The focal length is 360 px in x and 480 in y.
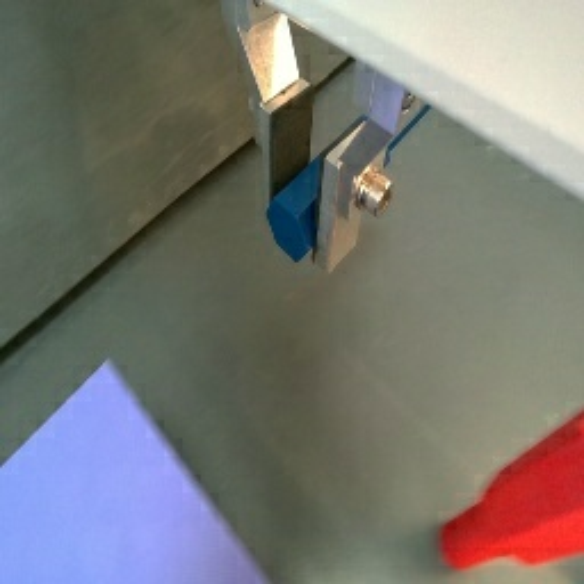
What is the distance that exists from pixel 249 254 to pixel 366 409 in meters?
0.100

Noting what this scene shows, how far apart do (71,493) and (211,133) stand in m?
0.190

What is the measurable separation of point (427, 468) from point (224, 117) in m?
0.209

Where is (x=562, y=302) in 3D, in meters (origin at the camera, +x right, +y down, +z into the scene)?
(0.173, 0.004, 0.221)

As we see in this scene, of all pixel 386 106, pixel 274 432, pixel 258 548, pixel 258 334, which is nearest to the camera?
pixel 386 106

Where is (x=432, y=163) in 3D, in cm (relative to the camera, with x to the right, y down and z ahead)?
(11.4, -7.7, 27.6)

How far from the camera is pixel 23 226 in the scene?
18.5 cm

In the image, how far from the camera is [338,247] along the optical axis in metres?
0.140

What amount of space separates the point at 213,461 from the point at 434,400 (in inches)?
4.56

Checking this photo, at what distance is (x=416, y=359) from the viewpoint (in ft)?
0.650

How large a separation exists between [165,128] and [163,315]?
0.092m

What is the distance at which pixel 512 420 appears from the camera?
184 mm

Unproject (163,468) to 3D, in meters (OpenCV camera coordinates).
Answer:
(-0.039, 0.042, 0.113)

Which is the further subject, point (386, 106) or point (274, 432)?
point (274, 432)

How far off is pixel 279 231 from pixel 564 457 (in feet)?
0.366

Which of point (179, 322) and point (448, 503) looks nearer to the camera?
point (448, 503)

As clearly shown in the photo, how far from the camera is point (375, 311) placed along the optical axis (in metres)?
0.212

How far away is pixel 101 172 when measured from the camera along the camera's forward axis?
20.6 cm

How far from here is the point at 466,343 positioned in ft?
0.670

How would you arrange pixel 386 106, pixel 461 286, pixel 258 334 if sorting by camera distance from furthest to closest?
pixel 461 286
pixel 258 334
pixel 386 106

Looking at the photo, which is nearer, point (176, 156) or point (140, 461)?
point (140, 461)

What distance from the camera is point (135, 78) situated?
0.215 meters

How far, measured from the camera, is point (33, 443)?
0.115 metres
